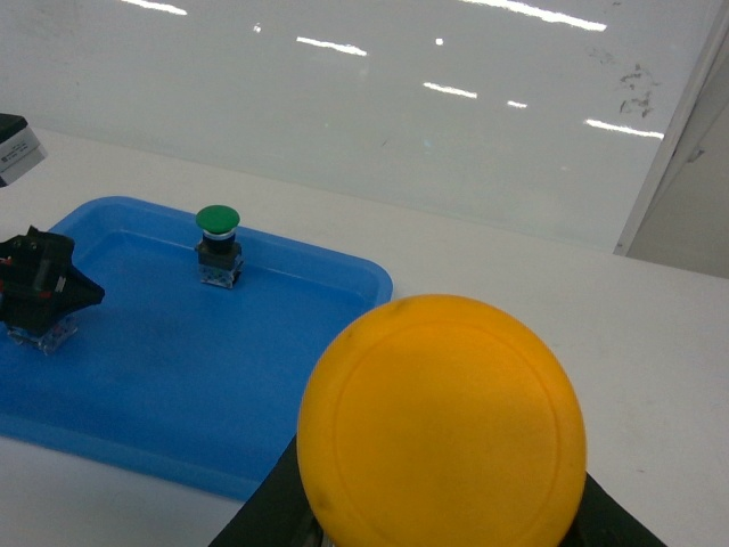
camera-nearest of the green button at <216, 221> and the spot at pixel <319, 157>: the green button at <216, 221>
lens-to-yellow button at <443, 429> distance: 6.3 centimeters
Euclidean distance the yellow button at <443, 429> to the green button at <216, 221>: 37.4 centimeters
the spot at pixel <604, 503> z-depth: 6.8 centimeters
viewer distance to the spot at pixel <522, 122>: 58.3 centimeters
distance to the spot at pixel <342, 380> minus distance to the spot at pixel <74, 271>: -27.4 centimeters
